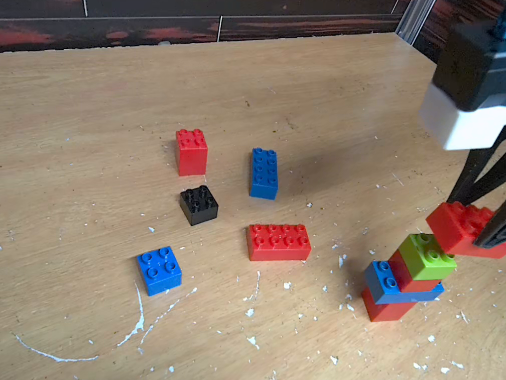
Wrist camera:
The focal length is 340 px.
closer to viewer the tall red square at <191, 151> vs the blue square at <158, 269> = blue square
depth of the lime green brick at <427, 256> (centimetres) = 27
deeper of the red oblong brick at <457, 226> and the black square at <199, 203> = black square
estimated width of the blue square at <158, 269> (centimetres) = 3
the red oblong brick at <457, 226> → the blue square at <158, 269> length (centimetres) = 24
